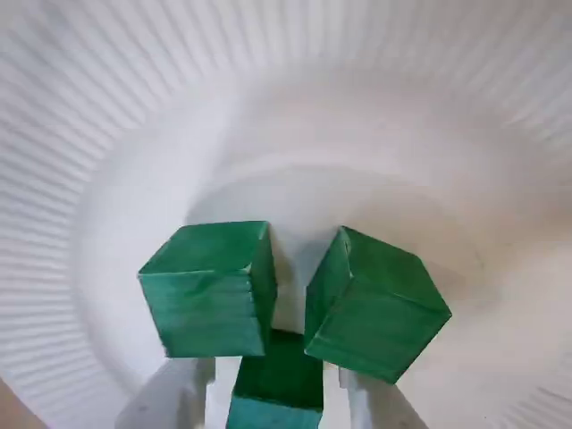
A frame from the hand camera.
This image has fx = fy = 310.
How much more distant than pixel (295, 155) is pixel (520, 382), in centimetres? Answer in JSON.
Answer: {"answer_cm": 2}
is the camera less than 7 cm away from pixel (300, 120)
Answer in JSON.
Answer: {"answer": false}
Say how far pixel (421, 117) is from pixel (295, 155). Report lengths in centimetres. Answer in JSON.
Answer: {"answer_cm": 4}
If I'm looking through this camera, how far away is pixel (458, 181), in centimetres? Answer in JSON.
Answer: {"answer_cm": 9}
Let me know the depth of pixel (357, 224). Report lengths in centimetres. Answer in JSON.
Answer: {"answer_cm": 10}
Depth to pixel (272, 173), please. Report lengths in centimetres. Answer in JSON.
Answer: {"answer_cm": 9}
